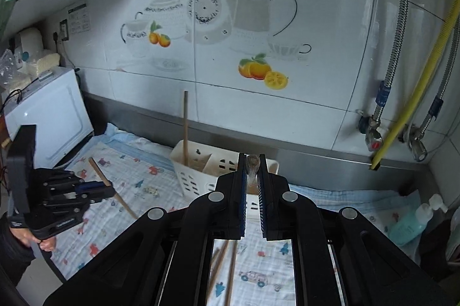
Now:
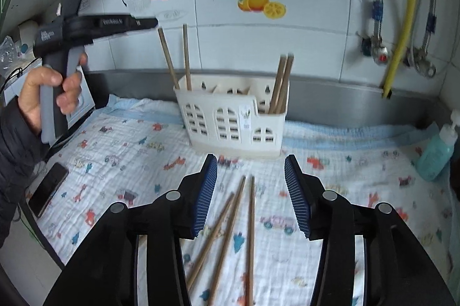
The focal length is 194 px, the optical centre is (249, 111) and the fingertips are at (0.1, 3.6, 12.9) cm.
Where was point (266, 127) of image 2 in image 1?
[252, 202]
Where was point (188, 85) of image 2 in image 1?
[184, 149]
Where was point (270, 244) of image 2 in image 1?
[244, 293]
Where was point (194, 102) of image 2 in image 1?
[188, 173]
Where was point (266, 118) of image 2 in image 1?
[253, 196]
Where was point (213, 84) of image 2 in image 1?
[207, 152]
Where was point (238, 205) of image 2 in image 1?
[222, 260]
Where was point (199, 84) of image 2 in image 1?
[194, 150]
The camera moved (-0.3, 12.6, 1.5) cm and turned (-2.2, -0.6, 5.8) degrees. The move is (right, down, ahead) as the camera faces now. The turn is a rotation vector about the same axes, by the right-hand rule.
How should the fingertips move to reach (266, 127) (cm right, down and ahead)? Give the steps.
In image 1: (252, 202)
Lens distortion: too large to triangulate
Depth ≈ 32.4 cm
Right of the camera ≈ 3.0 cm
Down from the camera ≈ 2.8 cm
Offset = (right, down, depth) − fingertips = (3.0, 2.8, 32.4) − (0.1, 3.6, 12.9) = (2.9, -0.8, 19.5) cm
Would closing now pinch that exact spot? no
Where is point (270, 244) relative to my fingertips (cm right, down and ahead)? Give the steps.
In image 1: (244, 293)
Lens distortion: too large to triangulate
Depth ≈ 22.9 cm
Right of the camera ≈ 3.0 cm
Down from the camera ≈ 19.0 cm
Offset = (right, down, depth) − fingertips = (3.0, 19.0, 22.9) − (0.1, 3.6, 12.9) = (2.9, 15.4, 10.0) cm
Would closing now pinch that exact spot? no
